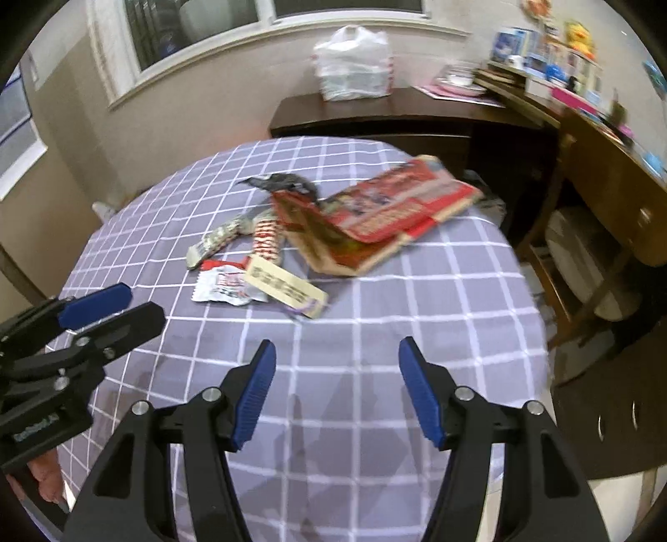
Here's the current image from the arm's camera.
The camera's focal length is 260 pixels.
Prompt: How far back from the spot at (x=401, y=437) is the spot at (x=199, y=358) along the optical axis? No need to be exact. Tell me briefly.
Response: 4 centimeters more distance.

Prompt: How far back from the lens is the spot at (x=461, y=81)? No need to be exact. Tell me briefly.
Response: 71 centimeters, roughly.

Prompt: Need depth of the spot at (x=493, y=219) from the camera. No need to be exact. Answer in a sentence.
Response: Its depth is about 94 centimeters.

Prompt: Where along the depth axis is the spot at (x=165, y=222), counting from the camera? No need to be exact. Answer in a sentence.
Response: It's about 27 centimeters away.

